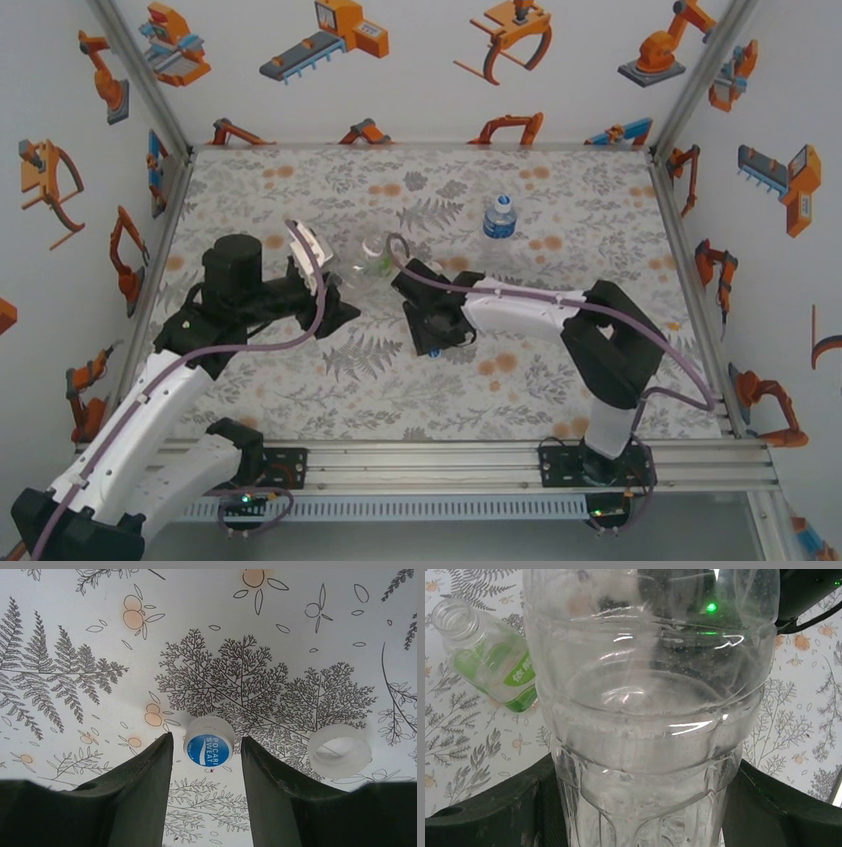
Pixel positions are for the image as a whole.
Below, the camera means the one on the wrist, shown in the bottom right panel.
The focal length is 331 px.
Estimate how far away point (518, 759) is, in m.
0.359
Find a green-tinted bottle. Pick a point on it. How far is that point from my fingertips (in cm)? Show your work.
Where the fingertips would meet: pixel (645, 750), depth ~ 14.9 cm
Green-tinted bottle: pixel (490, 653), depth ~ 26.0 cm
Forward = object depth - fingertip depth = 26.0 - 14.9 = 11.1 cm
Right of the fingertips ~ -12.2 cm
Down from the fingertips ~ -6.2 cm
Distance = sqrt(forward**2 + right**2 + down**2) = sqrt(11.1**2 + (-12.2)**2 + (-6.2)**2) = 17.6 cm
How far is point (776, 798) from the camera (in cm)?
8.4
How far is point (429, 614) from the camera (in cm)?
41.4
